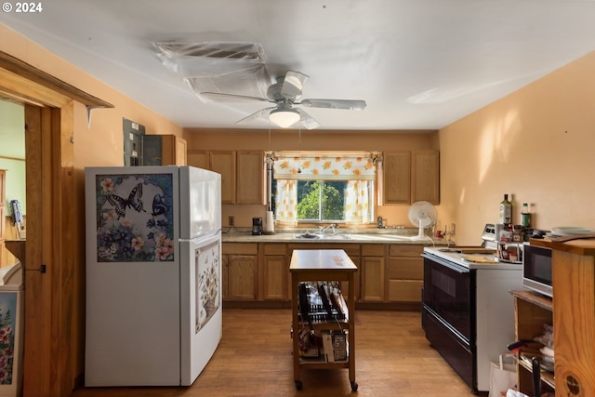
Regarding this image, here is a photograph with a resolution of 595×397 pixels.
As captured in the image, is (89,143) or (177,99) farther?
(177,99)

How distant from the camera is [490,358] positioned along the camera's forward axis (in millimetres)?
1945

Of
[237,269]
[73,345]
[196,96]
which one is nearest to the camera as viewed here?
[73,345]

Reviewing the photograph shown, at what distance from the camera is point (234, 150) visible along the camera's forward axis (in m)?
3.92

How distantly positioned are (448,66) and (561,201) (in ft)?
4.00

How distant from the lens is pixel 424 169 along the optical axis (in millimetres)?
3758

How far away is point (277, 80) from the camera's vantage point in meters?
2.12

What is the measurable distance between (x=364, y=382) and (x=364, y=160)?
277 cm

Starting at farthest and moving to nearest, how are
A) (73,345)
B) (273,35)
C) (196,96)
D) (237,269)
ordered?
(237,269) → (196,96) → (73,345) → (273,35)

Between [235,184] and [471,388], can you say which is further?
[235,184]

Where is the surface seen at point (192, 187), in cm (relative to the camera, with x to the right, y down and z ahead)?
(-76, -8, 205)

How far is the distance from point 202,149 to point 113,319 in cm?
258

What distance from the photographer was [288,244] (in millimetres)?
3494

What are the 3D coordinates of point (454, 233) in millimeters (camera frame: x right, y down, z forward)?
(1937, 437, 3475)

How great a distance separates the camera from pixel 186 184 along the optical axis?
6.52 ft

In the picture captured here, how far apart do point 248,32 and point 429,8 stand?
0.93 metres

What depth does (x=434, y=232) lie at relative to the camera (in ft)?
12.6

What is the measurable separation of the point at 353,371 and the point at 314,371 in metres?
0.38

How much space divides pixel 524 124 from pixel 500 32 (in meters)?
1.09

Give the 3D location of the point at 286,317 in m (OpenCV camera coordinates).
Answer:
(-0.12, 1.38, 3.26)

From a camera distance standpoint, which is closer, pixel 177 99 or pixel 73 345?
pixel 73 345

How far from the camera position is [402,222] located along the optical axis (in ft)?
13.1

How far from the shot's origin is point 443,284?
2334 millimetres
